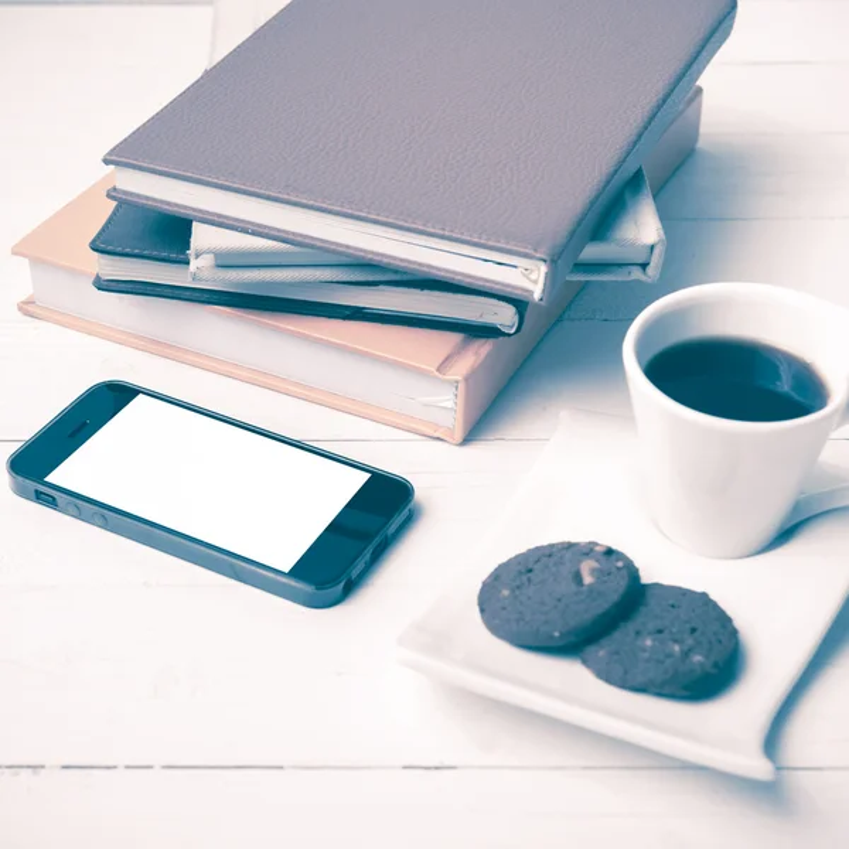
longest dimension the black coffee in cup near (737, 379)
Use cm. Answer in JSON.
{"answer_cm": 5.4}
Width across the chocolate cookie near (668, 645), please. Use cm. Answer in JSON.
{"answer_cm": 4.4}
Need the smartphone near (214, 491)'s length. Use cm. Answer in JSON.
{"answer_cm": 11.9}
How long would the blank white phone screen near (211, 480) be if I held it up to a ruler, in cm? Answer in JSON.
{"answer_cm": 8.6}
